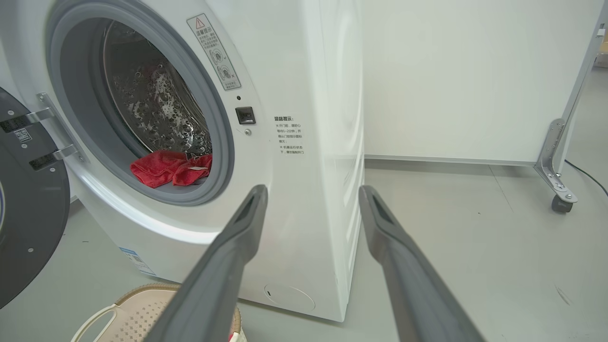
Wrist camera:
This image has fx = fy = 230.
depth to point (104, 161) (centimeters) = 44.7
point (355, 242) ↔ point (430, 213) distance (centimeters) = 31.3
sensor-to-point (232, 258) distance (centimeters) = 7.4
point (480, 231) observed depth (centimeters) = 67.1
